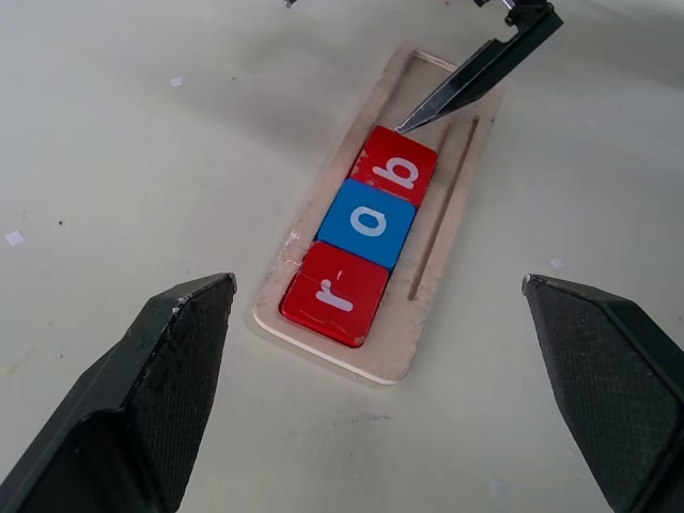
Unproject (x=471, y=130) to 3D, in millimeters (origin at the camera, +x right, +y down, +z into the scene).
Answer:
(62, -61, 201)

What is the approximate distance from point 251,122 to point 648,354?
0.546 feet

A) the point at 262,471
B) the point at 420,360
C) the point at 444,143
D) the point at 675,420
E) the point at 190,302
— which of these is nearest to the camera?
the point at 675,420

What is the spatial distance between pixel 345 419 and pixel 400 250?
0.065 meters

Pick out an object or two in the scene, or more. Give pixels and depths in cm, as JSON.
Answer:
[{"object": "blue block", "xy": [370, 223], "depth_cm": 16.6}, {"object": "red block", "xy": [397, 167], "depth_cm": 17.9}]

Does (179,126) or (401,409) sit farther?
(179,126)

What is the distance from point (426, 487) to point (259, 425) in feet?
0.190

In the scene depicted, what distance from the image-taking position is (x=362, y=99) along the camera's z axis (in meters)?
0.201

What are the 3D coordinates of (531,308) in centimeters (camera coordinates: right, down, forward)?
(4.5, 1.2, 10.0)

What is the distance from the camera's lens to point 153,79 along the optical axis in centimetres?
18.7

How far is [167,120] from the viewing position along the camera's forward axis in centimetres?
17.9

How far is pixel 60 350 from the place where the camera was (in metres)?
0.137

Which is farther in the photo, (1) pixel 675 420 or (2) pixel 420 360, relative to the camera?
(2) pixel 420 360

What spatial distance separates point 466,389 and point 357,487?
2.00 inches

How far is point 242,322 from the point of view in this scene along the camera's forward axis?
147 millimetres

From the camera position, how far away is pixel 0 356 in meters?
0.134

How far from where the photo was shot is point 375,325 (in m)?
0.154

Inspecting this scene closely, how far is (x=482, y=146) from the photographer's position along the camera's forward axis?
197 millimetres
